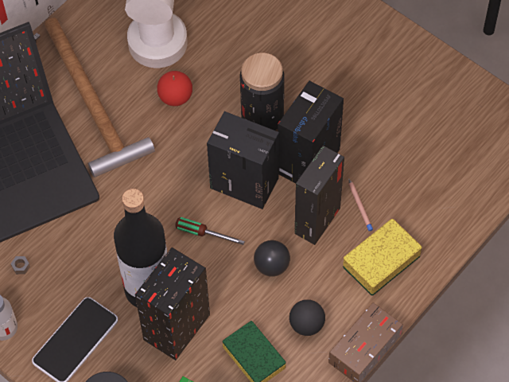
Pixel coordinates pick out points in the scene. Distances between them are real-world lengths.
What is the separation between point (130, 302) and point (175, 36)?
19.45 inches

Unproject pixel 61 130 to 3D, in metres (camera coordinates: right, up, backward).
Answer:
(-0.325, 0.103, -2.578)

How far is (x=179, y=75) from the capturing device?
257.9 centimetres

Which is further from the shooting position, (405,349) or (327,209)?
(405,349)

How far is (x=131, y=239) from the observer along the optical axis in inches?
88.48

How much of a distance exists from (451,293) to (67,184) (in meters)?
1.22

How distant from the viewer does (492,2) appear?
367.5cm

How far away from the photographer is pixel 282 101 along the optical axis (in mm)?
2529

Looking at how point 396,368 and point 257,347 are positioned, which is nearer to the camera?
point 257,347

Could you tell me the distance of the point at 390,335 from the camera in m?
2.36

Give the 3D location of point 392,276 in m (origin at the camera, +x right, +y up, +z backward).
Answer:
(0.220, -0.136, -2.437)

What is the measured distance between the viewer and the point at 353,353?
2.34 metres

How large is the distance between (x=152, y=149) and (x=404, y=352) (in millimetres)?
1065

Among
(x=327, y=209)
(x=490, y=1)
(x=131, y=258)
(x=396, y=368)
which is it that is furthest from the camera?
(x=490, y=1)

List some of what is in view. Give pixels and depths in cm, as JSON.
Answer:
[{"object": "nut", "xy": [20, 260], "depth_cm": 246.6}, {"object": "screwdriver", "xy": [201, 230], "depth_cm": 247.5}]

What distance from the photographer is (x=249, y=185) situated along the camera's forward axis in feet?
8.07

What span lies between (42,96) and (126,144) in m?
0.16

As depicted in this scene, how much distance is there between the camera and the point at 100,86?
263.3cm
